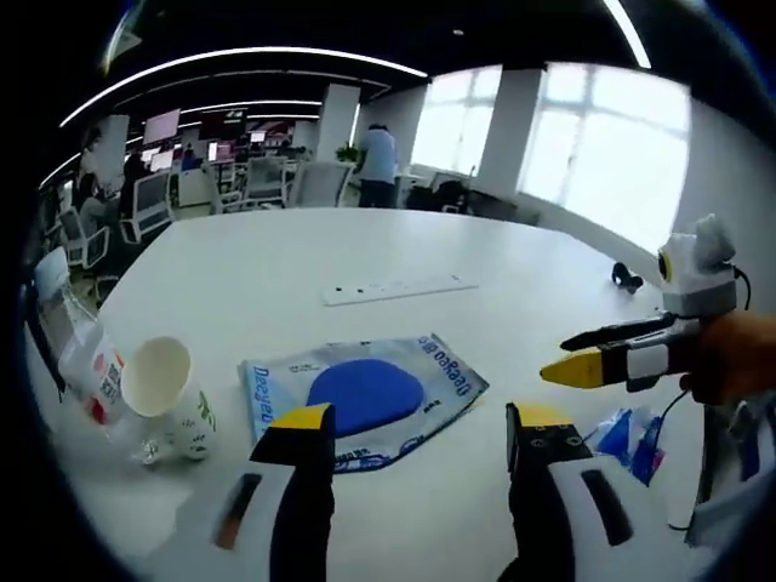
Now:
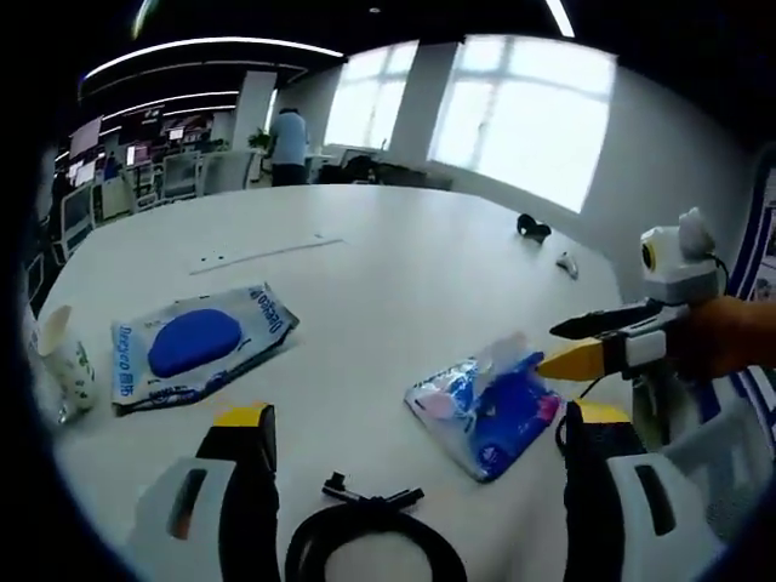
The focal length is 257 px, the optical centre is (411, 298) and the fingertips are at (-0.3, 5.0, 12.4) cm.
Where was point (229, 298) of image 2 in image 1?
[398, 349]
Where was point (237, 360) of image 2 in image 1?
[429, 425]
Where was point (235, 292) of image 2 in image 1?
[403, 343]
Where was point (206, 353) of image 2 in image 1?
[389, 413]
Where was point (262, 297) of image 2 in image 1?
[438, 353]
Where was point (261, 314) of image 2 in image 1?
[442, 373]
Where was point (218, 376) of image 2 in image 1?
[413, 442]
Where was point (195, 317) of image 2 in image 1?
[362, 367]
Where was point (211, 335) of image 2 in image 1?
[388, 392]
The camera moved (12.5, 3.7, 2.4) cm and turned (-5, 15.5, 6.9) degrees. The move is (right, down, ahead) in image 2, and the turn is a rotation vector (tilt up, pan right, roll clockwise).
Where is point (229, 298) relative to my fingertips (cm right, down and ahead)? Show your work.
Same point in image 1: (398, 349)
Lens distortion: too large to triangulate
Depth by eye ≈ 23.9 cm
Right of the camera ≈ -20.8 cm
Down from the camera ≈ 0.0 cm
From the fingertips = (right, down, depth) − fingertips = (-20.8, 0.0, 23.9) − (-0.3, 5.0, 12.4) = (-20.5, -5.0, 11.5) cm
Between the fingers? no
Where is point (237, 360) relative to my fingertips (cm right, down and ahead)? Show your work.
Same point in image 1: (429, 425)
Lens distortion: too large to triangulate
Depth by eye ≈ 18.2 cm
Right of the camera ≈ -15.3 cm
Down from the camera ≈ 5.4 cm
From the fingertips = (right, down, depth) − fingertips = (-15.3, 5.4, 18.2) − (-0.3, 5.0, 12.4) = (-15.0, 0.4, 5.8) cm
Between the fingers? no
